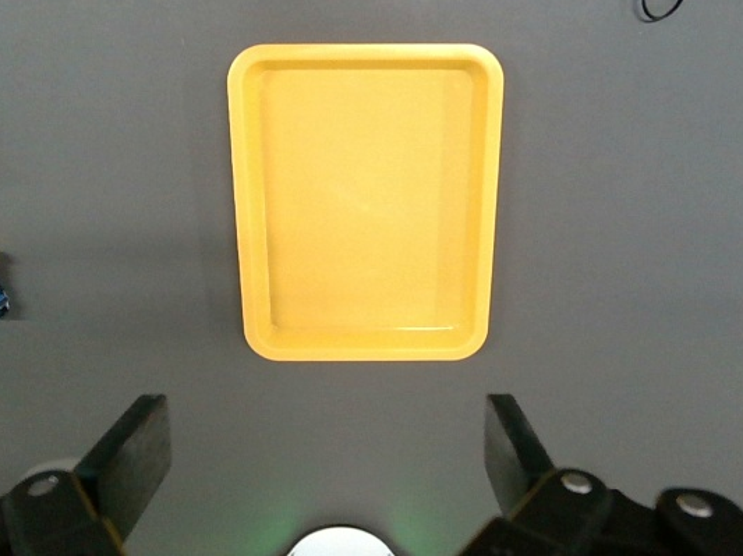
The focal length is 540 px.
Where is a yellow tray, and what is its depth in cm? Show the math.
Location: (489, 192)
Endpoints: (365, 45), (365, 360)
Size in the image = 360 - 45 = 315 px
Actual size: about 33.0 cm
Depth = focal length * actual size / size in the image = 540 * 33.0 / 315 = 56.6 cm
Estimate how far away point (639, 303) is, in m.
0.60
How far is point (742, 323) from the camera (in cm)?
60.4
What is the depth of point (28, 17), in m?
0.53
